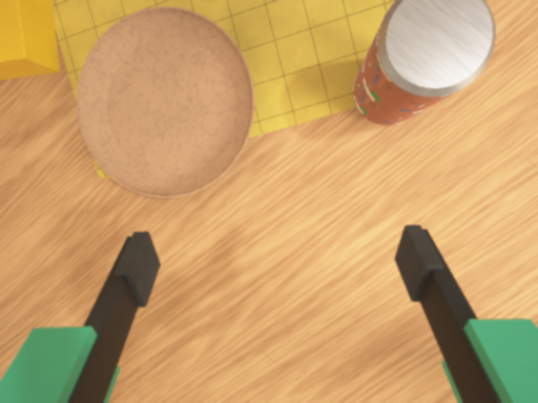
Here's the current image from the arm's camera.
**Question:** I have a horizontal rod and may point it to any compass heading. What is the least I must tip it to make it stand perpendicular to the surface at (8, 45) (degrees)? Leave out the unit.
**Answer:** 90

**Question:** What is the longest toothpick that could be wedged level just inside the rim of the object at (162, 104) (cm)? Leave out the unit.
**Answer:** 18

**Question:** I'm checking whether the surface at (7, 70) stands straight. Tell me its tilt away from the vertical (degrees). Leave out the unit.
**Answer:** 0

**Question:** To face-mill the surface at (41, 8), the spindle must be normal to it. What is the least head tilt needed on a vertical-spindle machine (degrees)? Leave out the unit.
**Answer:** 90

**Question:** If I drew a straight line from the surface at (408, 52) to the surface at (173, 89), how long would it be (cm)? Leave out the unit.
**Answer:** 23

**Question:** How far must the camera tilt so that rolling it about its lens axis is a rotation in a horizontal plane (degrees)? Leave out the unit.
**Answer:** 9

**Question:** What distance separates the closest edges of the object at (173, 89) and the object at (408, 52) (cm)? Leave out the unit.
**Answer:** 9

